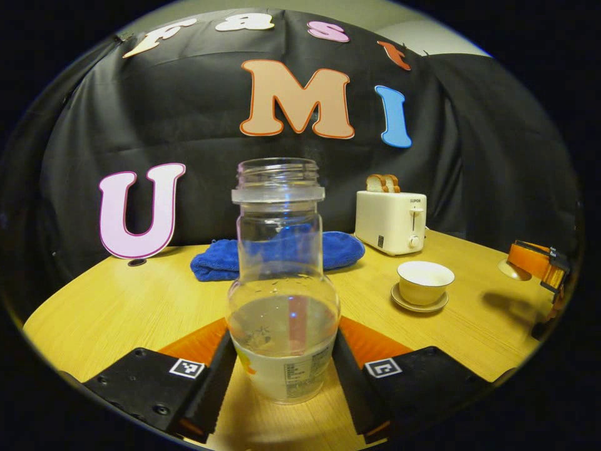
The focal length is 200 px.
Is the surface at (178,271) less than 80 cm away from where the picture was taken?

yes

Is the surface at (213,339) less than 20 cm away from where the picture was taken?

yes

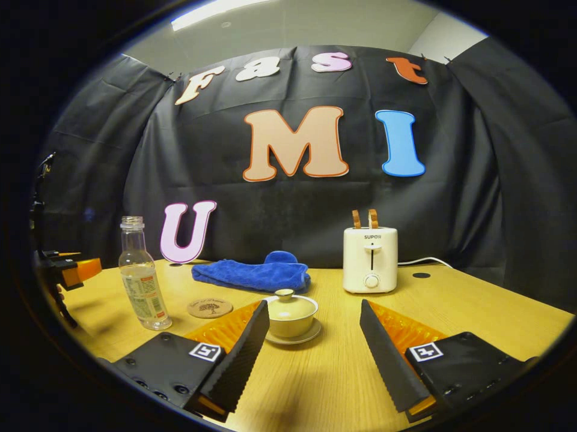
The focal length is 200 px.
Is the surface at (419,131) less than 120 cm away from where the picture was taken?

yes

Is the surface at (419,213) less than 100 cm away from where the picture was taken?

yes

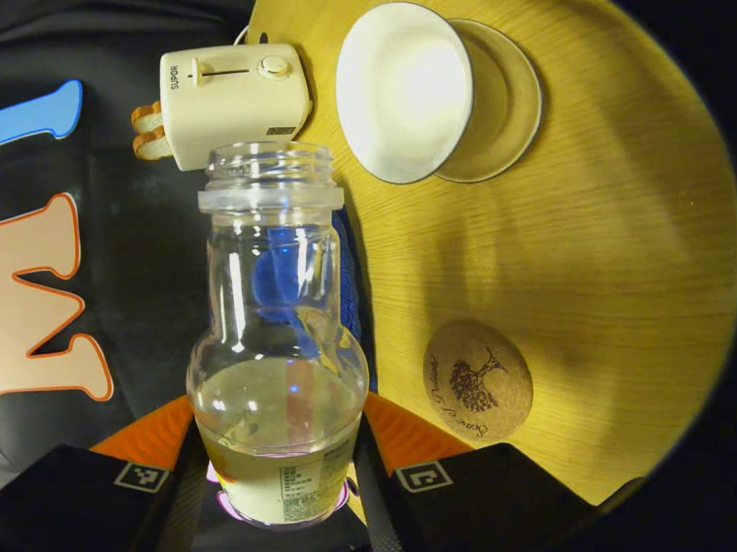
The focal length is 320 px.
Is the surface at (100,107) less than 20 cm away from where the picture was taken?

no

Is the surface at (333,315) less than 5 cm away from where the picture was taken?

no

